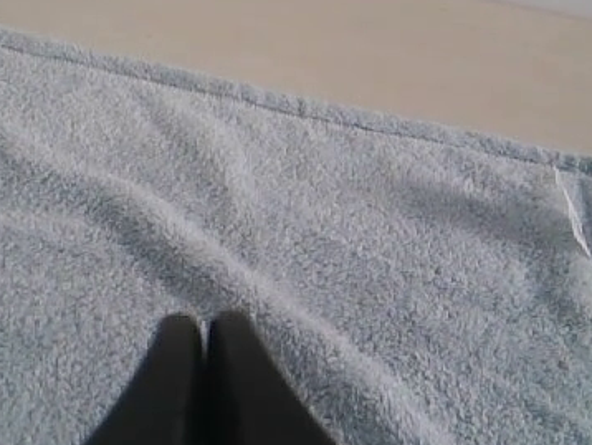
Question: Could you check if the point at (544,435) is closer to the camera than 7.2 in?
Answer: No

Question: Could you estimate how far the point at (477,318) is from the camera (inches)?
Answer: Approximately 14.8 in

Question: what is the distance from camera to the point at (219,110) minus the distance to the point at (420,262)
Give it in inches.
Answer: Approximately 2.5 in

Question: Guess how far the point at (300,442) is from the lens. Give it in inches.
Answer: Approximately 3.3 in

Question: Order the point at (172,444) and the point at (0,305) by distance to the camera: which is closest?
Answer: The point at (172,444)

